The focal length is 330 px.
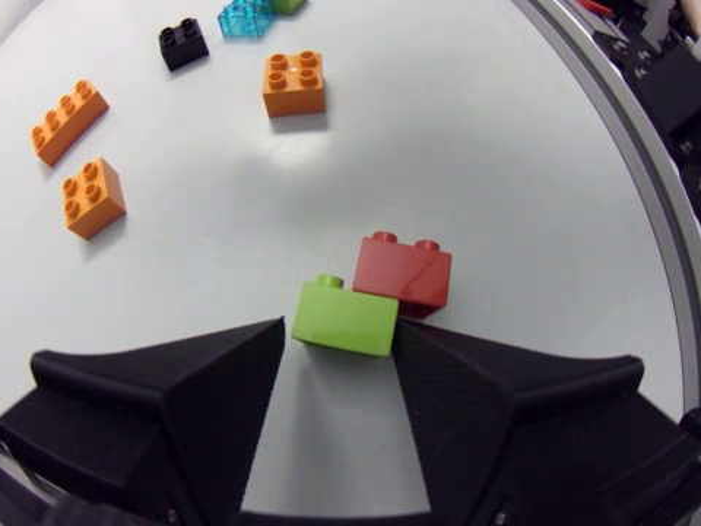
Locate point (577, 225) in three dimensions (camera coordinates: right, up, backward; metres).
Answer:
(0.124, 0.018, -0.149)

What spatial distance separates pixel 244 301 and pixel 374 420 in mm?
73

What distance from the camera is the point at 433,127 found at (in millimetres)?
164

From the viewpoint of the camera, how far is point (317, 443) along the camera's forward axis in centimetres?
11.9

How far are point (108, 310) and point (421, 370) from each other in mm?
144

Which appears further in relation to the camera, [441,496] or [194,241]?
[194,241]

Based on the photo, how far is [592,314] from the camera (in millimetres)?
135

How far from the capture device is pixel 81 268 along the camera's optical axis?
136 mm

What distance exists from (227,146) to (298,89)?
48mm

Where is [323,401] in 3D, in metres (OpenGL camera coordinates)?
(-0.010, -0.055, -0.124)

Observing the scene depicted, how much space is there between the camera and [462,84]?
175 mm

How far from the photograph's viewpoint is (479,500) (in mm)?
59

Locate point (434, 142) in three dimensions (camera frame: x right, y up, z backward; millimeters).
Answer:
(44, 62, -161)

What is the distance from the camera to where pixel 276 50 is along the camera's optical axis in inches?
7.18

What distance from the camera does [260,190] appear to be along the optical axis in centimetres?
15.0

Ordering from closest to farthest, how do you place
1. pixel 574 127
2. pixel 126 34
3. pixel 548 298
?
pixel 548 298 < pixel 574 127 < pixel 126 34

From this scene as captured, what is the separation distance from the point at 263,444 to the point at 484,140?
0.599 ft

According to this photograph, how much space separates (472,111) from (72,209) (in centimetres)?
22.5

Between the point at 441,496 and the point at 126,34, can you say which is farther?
the point at 126,34

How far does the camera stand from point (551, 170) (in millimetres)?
159

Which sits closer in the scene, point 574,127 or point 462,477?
point 462,477

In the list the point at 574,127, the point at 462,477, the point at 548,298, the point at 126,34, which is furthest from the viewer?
the point at 126,34

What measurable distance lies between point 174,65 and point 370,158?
15.6cm
